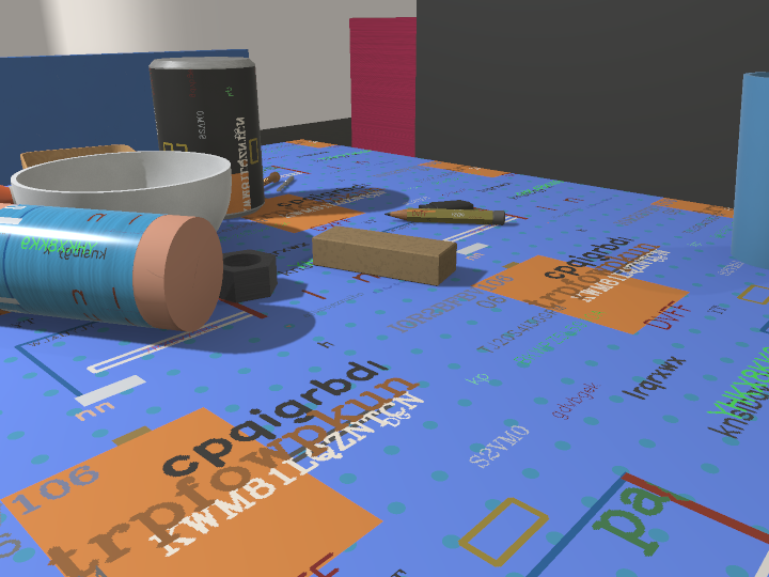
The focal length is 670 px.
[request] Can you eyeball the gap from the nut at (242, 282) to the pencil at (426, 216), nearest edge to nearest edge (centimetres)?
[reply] 14
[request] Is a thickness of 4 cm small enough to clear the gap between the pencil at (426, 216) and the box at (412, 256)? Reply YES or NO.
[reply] YES.
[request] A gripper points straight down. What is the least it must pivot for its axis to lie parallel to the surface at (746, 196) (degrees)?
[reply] 6
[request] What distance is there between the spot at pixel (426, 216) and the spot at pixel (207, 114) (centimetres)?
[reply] 17
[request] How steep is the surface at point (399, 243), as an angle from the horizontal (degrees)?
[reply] 0
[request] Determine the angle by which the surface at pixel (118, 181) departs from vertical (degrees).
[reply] 12
